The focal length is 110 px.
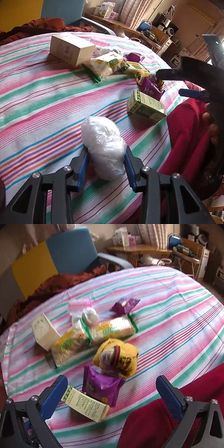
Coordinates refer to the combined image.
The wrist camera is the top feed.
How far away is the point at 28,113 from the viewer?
11.3 cm

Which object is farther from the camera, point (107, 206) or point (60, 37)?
point (60, 37)

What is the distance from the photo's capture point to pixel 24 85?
130 millimetres

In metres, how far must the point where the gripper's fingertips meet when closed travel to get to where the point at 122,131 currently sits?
0.043

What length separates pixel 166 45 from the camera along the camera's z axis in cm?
172.2

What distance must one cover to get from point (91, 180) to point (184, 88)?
62.0 cm

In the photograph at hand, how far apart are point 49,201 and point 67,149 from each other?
68 mm

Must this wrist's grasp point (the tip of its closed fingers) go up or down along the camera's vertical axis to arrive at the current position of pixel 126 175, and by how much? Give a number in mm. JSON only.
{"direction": "down", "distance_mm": 38}

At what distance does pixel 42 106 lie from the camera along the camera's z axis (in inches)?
5.05

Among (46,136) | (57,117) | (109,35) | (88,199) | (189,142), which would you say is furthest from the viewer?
(109,35)

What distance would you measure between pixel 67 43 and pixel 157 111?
0.726 ft

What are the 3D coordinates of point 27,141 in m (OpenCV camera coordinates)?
(-0.100, 0.033, 0.093)

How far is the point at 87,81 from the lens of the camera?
0.632ft

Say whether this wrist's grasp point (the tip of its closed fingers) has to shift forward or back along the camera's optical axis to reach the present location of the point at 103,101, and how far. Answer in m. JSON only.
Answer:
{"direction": "forward", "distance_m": 0.051}

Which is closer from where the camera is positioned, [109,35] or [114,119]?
[114,119]

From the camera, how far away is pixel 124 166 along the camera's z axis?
98mm

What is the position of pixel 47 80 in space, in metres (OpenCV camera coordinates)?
(-0.112, -0.057, 0.156)

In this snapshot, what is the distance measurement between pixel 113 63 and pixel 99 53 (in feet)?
0.257

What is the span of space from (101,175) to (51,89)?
14.6 centimetres

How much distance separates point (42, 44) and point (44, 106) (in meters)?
0.237

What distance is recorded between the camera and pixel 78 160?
0.270ft

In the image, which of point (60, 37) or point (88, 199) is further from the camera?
point (60, 37)

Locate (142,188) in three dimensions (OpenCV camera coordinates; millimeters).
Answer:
(22, 52, 58)

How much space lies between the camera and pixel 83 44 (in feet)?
0.600

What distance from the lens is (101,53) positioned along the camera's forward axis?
0.841ft

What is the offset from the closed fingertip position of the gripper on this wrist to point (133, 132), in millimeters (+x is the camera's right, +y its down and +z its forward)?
(42, -13, 41)

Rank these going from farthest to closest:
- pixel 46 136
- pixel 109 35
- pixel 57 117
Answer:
pixel 109 35, pixel 57 117, pixel 46 136
